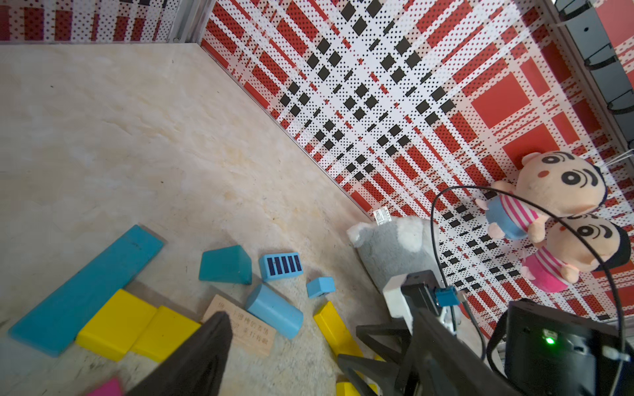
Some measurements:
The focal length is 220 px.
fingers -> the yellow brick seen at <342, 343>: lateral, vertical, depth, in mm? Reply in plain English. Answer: In gripper coordinates, the offset from the fingertips to the yellow brick seen at <342, 343> is 28 mm to the right, 202 mm down and 115 mm forward.
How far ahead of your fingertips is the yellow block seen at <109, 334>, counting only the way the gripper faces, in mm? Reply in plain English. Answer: The approach depth from the fingertips to the yellow block seen at <109, 334> is about 30 mm.
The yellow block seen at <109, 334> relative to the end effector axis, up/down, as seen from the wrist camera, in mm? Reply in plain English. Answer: From the hand camera's perspective, the yellow block seen at <109, 334> is offset from the gripper centerline by 54 mm down.
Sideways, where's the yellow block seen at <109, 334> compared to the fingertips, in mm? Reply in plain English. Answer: In the left-right direction, the yellow block seen at <109, 334> is displaced from the claw by 139 mm to the left.
